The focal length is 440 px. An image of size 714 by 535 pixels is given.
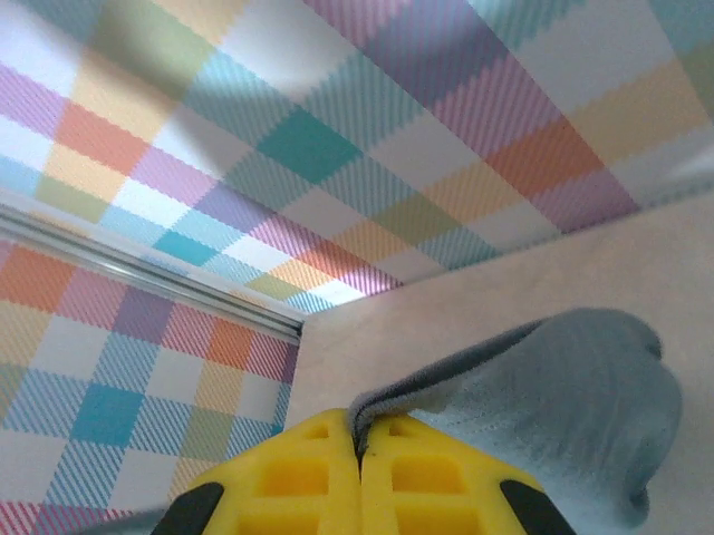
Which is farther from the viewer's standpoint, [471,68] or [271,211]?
[271,211]

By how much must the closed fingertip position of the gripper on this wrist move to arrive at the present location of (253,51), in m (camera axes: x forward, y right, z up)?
(0.286, -0.087, 0.224)

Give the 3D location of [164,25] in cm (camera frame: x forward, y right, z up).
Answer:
(36.5, -15.8, 20.6)

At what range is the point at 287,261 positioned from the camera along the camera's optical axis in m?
0.720

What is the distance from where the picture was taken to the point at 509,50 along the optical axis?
1.146 ft

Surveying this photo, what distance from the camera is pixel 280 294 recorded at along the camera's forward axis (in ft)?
2.761

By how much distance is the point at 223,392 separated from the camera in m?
0.842

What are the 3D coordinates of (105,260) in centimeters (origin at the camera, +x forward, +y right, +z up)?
(74.9, -42.4, 1.5)

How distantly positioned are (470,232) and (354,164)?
0.190 meters

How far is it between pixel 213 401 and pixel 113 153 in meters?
0.492

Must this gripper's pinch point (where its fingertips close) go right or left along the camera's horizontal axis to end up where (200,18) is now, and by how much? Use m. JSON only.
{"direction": "left", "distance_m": 0.126}

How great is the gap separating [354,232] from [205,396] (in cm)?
44.8

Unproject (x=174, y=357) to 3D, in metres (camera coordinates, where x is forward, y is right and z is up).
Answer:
(0.799, -0.324, -0.162)

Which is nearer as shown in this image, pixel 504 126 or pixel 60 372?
pixel 504 126

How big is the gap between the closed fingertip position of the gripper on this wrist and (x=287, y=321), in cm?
87.4

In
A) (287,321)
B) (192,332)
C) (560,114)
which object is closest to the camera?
(560,114)

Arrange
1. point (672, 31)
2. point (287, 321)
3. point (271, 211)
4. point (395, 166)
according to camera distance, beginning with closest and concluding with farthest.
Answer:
point (672, 31), point (395, 166), point (271, 211), point (287, 321)

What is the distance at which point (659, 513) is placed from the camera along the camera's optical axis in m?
0.365

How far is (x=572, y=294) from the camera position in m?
0.500

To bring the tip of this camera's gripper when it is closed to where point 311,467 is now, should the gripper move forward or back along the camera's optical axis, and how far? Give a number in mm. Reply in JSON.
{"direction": "back", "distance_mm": 23}

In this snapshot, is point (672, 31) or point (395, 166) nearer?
point (672, 31)

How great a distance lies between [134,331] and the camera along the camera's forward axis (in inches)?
30.14

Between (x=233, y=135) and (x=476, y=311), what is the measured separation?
38.0 centimetres

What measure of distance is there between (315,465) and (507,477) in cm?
2.9

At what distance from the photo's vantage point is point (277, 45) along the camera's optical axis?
37.1 centimetres

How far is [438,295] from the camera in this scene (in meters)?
0.660

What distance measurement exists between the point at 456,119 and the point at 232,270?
0.492 metres
